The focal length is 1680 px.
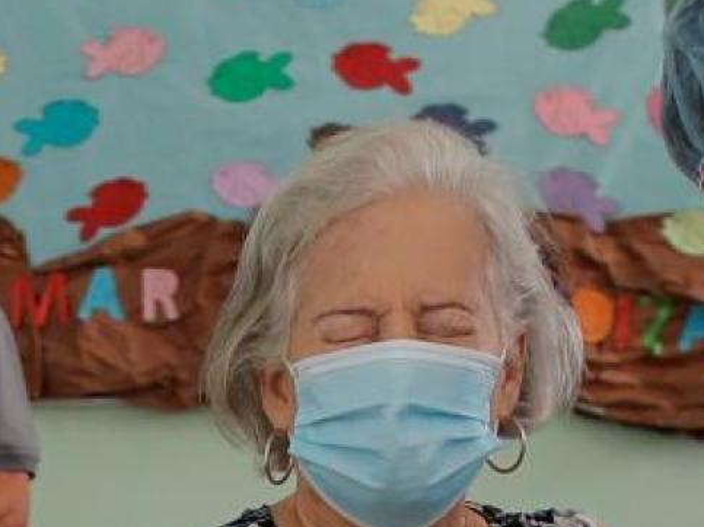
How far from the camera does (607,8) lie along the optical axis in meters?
3.82

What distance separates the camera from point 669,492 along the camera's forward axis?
3862 mm

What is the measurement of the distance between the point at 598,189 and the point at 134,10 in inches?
45.2

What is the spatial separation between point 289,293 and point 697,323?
2.48 m

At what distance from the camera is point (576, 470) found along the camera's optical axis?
389 centimetres

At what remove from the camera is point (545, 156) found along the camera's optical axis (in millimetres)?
3828

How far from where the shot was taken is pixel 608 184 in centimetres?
381

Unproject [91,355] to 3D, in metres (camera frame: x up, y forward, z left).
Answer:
(-0.22, 3.91, 0.61)

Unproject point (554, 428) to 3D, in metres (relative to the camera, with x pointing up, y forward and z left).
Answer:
(-0.39, 3.90, -0.47)

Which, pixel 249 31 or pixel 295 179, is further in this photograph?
pixel 249 31

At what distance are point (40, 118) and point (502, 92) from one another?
1.07 metres

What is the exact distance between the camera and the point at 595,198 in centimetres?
382

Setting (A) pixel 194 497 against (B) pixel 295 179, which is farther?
(A) pixel 194 497

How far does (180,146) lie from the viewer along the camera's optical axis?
3898 mm

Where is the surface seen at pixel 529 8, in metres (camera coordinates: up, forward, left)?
(0.58, 3.83, -0.41)

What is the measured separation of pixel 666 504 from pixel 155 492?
1.21 metres

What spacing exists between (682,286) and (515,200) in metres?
2.32

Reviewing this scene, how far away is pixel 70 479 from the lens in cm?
399

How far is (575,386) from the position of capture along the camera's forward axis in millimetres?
1627

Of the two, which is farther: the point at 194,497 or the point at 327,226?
the point at 194,497

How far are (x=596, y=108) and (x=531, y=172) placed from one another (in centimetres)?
21
